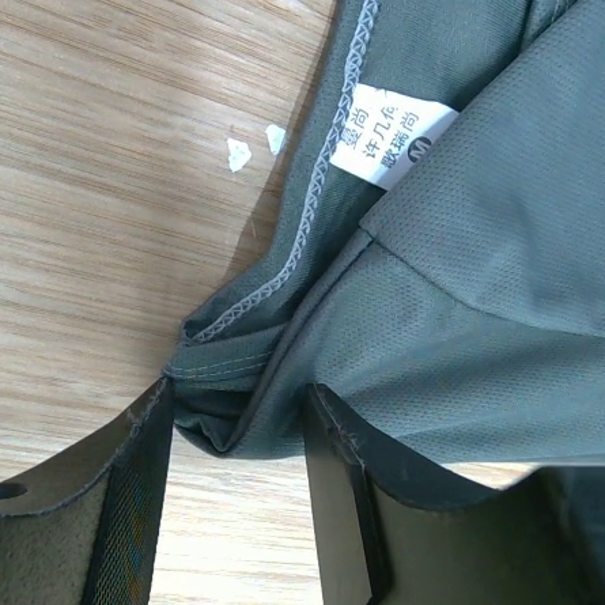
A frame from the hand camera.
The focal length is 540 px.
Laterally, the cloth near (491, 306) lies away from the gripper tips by 0.072 meters to the right.
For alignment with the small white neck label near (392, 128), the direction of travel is right.
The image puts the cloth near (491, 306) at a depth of 0.152 meters.
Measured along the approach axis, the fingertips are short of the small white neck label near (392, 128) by 0.042 meters.
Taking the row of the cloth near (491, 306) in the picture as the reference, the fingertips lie below it.
